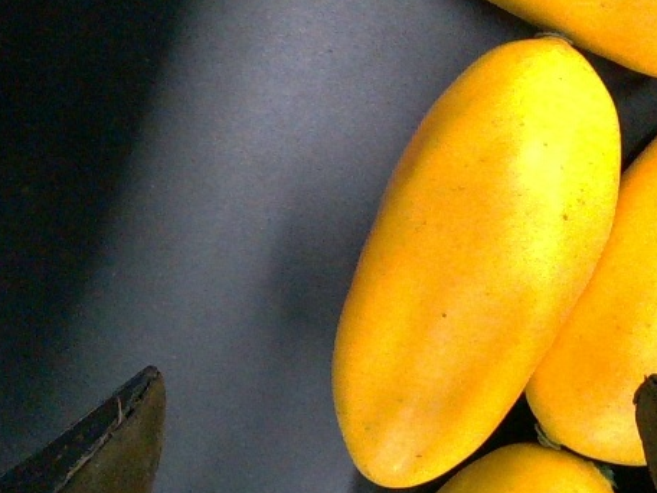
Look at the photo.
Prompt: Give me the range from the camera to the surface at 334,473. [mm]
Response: 193mm.

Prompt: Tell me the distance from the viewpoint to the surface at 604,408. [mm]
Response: 137mm.

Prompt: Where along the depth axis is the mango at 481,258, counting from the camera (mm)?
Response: 119mm.

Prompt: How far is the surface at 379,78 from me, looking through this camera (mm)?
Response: 168mm.

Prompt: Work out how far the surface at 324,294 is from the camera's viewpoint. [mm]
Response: 182mm.

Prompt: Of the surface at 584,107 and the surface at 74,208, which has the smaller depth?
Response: The surface at 584,107.

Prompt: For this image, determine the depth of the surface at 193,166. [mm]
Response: 180mm.

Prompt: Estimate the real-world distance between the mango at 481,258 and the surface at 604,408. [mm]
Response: 55mm.

